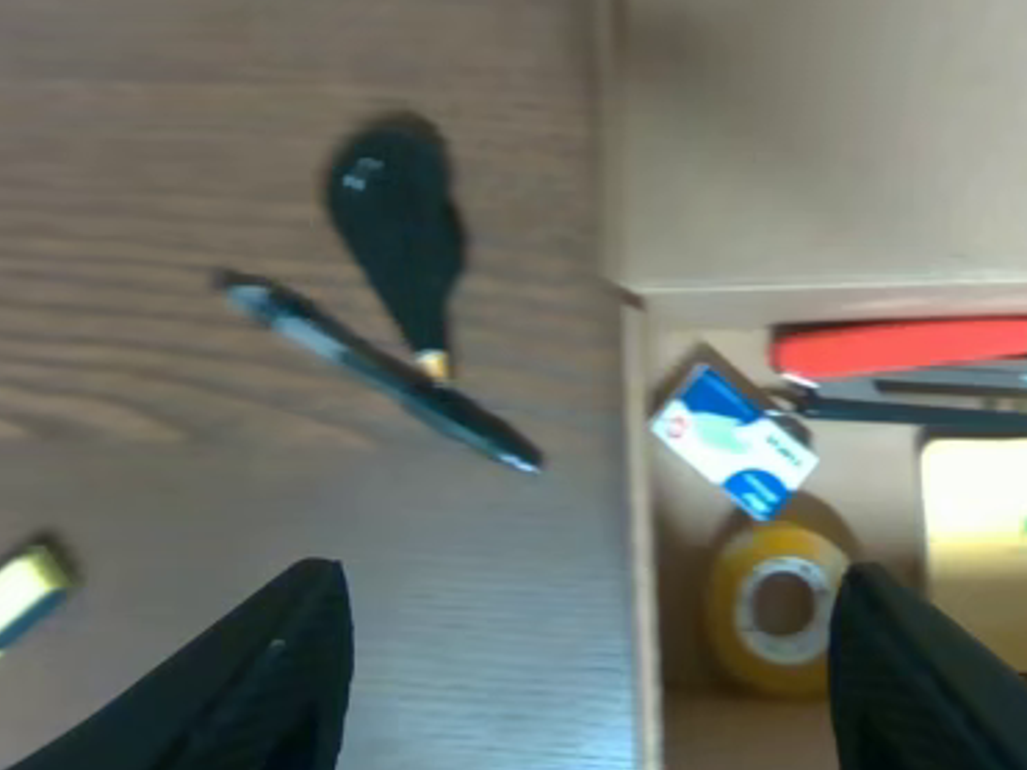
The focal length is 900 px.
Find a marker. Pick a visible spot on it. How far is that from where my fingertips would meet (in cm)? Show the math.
Where the fingertips would meet: pixel (573, 606), depth ~ 9.5 cm
Marker: pixel (264, 300), depth ~ 34.1 cm
Forward = object depth - fingertip depth = 34.1 - 9.5 = 24.6 cm
Right of the fingertips ~ -12.0 cm
Down from the fingertips ~ -2.9 cm
Total distance = sqrt(forward**2 + right**2 + down**2) = sqrt(24.6**2 + (-12.0)**2 + (-2.9)**2) = 27.5 cm
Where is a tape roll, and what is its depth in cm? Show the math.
Position in the image: (776, 660)
Edges: (758, 689), (787, 525)
Size in pixels = sqrt((787 - 758)**2 + (689 - 525)**2) = 167 px
Real size ~ 5.6 cm
Distance from the camera = focal length * real size / size in pixels = 900 * 5.6 / 167 = 30.2 cm
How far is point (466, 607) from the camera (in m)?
0.33
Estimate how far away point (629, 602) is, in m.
0.33
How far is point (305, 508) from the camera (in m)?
0.34
